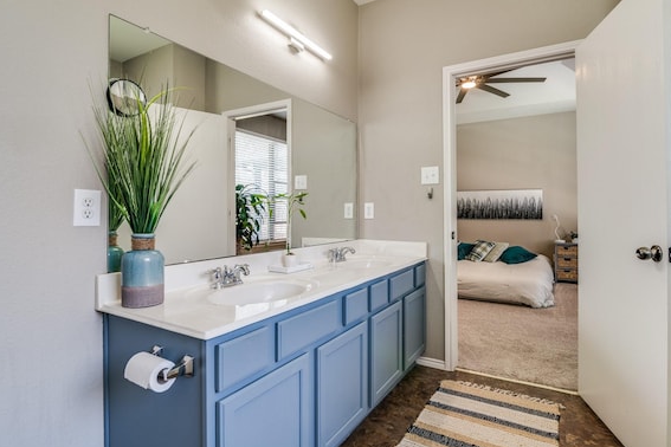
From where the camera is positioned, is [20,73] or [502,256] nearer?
[20,73]

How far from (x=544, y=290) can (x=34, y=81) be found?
4415mm

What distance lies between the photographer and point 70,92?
1.14 m

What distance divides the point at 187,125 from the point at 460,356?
7.82 feet

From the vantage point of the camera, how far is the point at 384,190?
2623mm

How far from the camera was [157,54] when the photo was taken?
1371mm

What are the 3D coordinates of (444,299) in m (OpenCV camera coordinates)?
(0.75, 0.52, 2.42)

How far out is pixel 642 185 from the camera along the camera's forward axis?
1447 mm

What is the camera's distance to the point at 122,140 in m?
1.20

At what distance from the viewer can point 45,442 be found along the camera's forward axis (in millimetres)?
1109

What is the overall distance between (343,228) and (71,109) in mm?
1739

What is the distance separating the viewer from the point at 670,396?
1331 millimetres

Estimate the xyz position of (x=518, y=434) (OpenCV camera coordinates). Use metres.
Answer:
(0.89, 1.02, 1.71)

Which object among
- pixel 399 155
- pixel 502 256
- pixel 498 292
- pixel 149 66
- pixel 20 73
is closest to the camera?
pixel 20 73

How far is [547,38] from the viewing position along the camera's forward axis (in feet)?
6.75

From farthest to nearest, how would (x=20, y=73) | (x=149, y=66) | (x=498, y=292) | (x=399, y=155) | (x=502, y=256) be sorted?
(x=502, y=256) > (x=498, y=292) > (x=399, y=155) > (x=149, y=66) > (x=20, y=73)

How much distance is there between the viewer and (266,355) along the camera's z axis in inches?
45.8

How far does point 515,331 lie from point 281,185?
98.8 inches

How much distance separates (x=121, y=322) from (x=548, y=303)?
13.6ft

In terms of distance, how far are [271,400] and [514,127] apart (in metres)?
5.85

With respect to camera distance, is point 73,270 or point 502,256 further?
point 502,256

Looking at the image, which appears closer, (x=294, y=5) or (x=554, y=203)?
(x=294, y=5)

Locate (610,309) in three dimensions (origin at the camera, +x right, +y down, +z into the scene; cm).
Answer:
(135, 42, 170)
